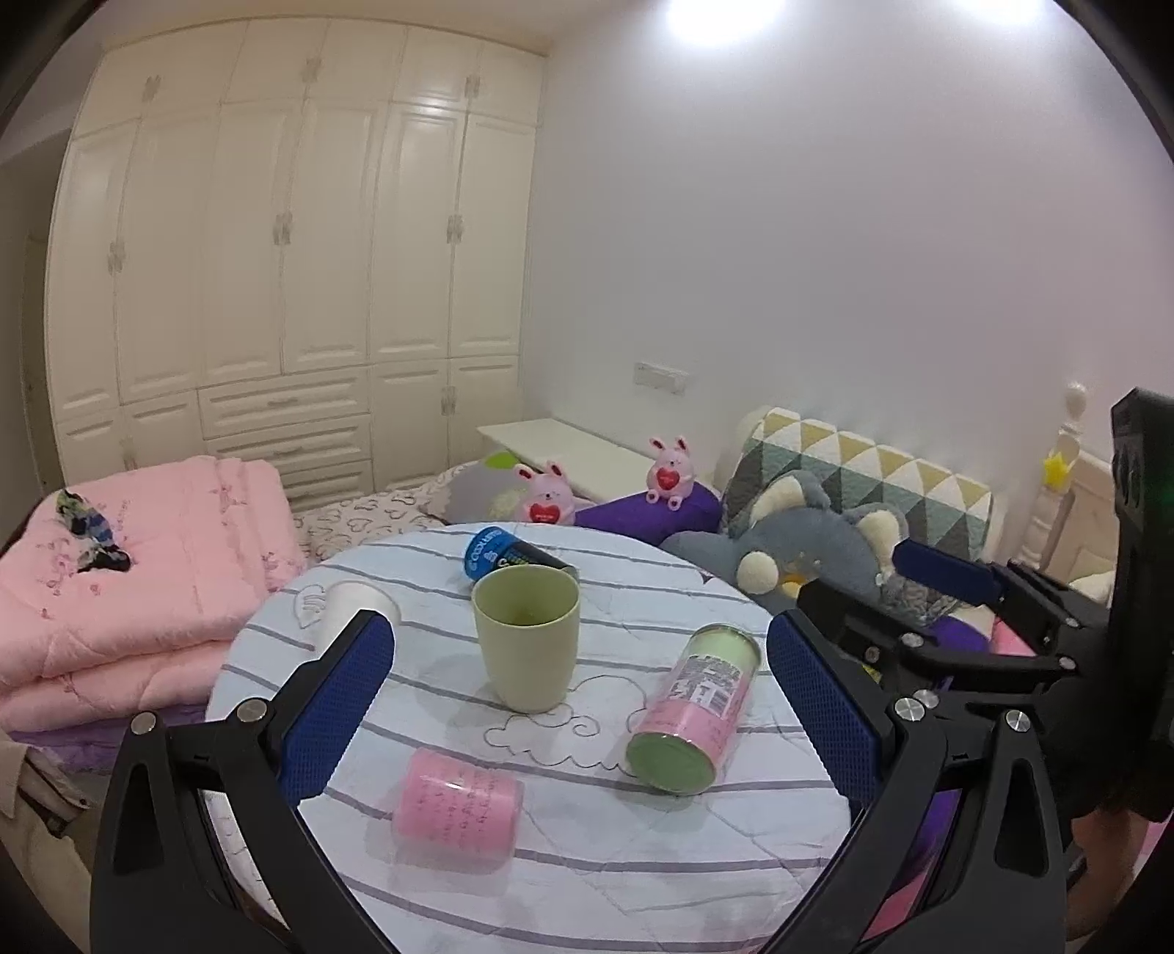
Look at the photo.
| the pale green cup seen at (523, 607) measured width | 7 cm |
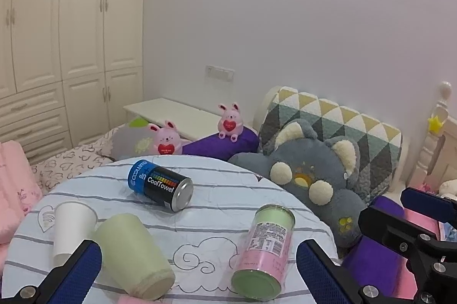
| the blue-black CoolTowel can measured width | 6 cm |
